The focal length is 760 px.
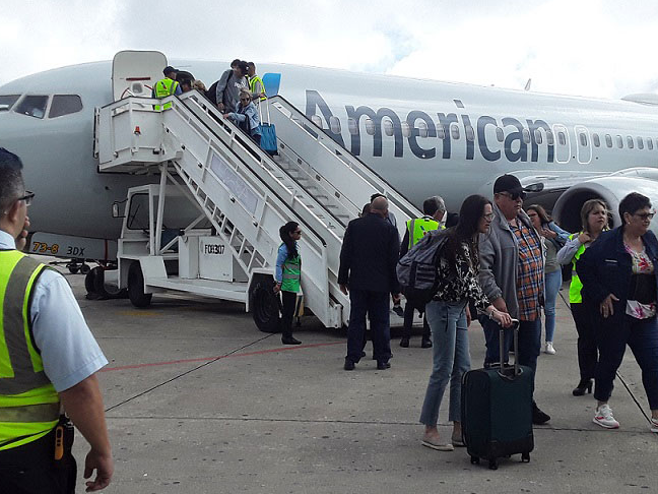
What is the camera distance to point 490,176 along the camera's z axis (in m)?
13.8

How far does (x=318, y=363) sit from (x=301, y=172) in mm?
3923

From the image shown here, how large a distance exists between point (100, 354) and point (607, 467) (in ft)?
10.0

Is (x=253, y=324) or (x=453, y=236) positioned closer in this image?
(x=453, y=236)

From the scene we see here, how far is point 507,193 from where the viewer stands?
4729 millimetres

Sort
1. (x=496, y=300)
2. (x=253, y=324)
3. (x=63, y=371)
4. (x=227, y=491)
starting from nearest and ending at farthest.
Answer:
(x=63, y=371), (x=227, y=491), (x=496, y=300), (x=253, y=324)

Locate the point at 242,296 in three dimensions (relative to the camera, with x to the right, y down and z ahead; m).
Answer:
(-1.04, 0.59, 9.06)

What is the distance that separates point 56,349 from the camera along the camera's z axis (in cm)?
185

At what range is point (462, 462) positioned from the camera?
4163 millimetres

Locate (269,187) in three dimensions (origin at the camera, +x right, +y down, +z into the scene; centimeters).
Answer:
(-68, -68, 866)

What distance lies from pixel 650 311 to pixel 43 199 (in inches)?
315

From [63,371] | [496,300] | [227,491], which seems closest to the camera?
[63,371]

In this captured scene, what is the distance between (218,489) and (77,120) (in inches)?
311

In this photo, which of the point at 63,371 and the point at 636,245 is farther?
the point at 636,245

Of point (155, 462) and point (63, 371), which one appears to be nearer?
point (63, 371)

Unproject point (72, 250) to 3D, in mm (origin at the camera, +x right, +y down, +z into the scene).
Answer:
(-3751, 51, 11074)

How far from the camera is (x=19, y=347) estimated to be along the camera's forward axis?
1.86 meters

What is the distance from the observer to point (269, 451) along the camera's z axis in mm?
4309

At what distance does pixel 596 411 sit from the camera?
4.95m

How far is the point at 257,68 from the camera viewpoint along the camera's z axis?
1225cm

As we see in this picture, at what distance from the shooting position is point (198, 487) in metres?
3.75

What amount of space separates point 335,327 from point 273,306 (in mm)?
774

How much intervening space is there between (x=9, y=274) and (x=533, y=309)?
358cm
